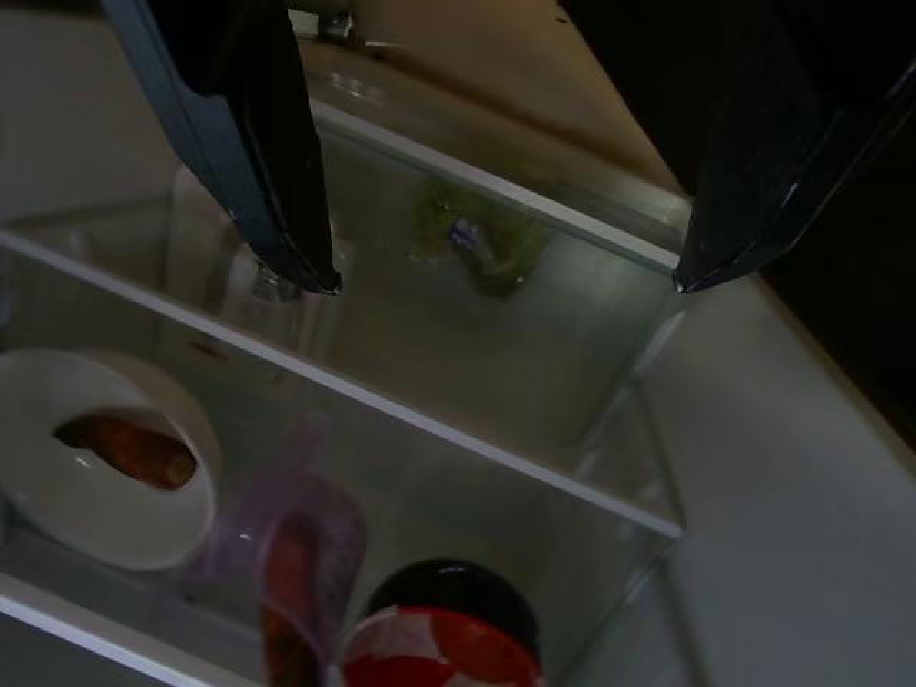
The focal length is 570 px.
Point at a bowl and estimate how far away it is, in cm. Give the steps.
Position in the image: (103, 385)
Endpoints: (110, 352), (110, 563)
Size in pixels = 563 - 352 = 211 px
Real size ≈ 12.2 cm
Distance from the camera = focal length × real size / size in pixels = 570 × 12.2 / 211 = 33.0 cm
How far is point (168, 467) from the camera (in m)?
0.31
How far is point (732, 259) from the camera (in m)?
0.09
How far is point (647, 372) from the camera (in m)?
0.53
